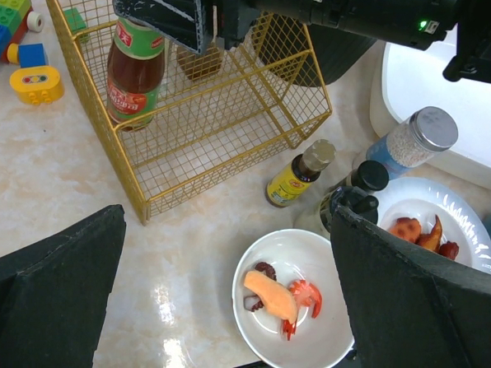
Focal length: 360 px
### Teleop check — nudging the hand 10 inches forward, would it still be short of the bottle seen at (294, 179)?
nope

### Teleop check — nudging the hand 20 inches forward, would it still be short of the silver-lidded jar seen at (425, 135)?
nope

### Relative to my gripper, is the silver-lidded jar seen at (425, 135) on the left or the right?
right

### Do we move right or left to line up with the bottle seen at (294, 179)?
right

